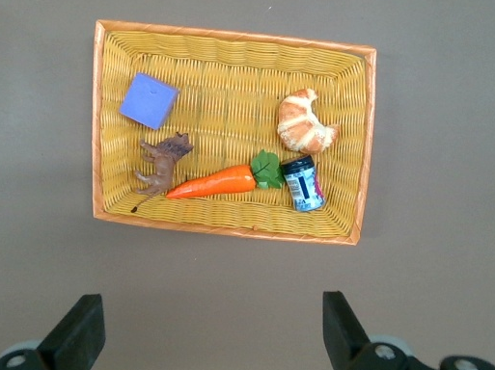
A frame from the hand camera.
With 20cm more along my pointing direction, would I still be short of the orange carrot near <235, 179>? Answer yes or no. yes
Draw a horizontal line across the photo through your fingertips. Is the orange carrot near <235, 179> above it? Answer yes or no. yes
